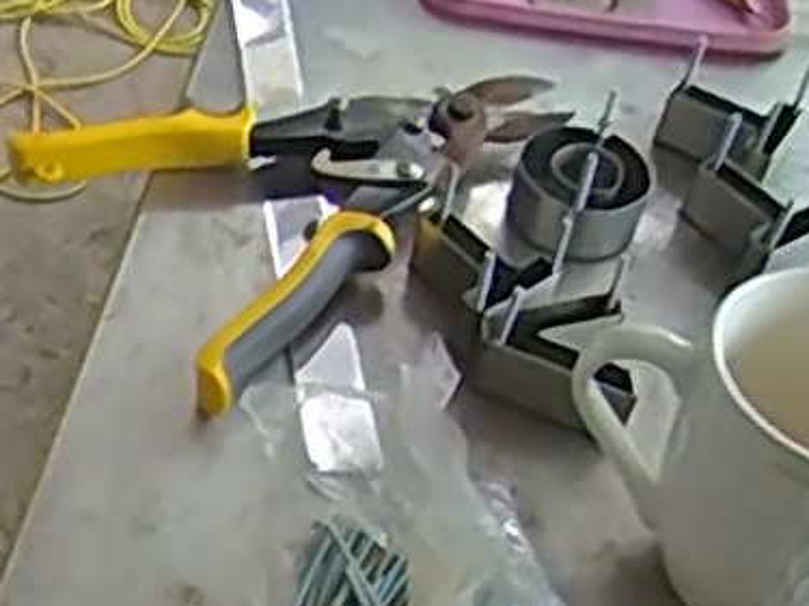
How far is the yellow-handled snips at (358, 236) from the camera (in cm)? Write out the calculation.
Endpoints: (197, 400), (572, 114)
Actual size ≈ 19.5 cm
Size in pixels = √((572 - 197)² + (400 - 114)²) = 472 px
Focal length ≈ 1430 px
Depth = focal length · actual size / size in pixels = 1430 · 19.5 / 472 = 59.1 cm
